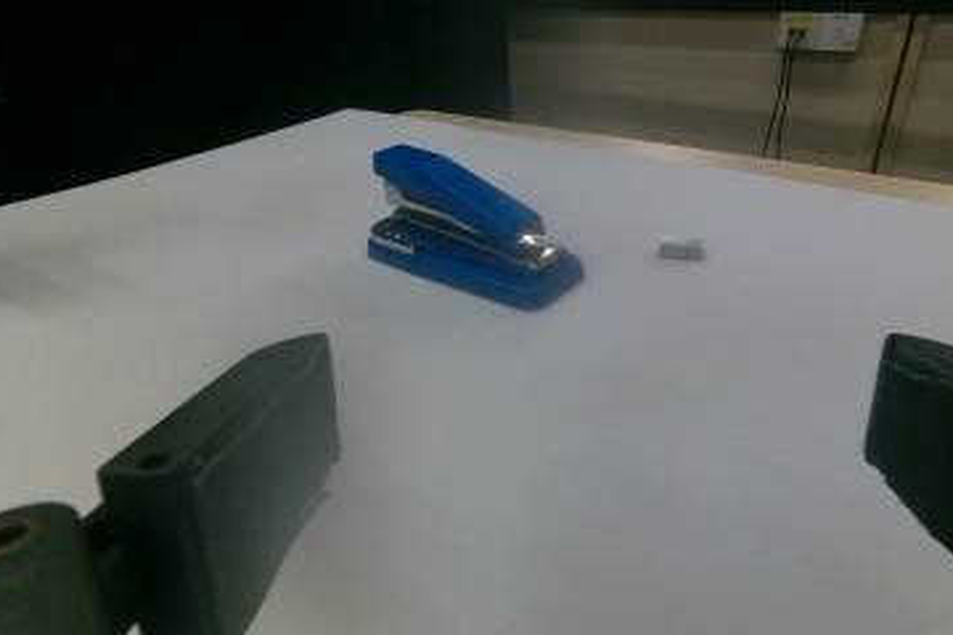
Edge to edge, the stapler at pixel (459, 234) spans 5.8 cm.
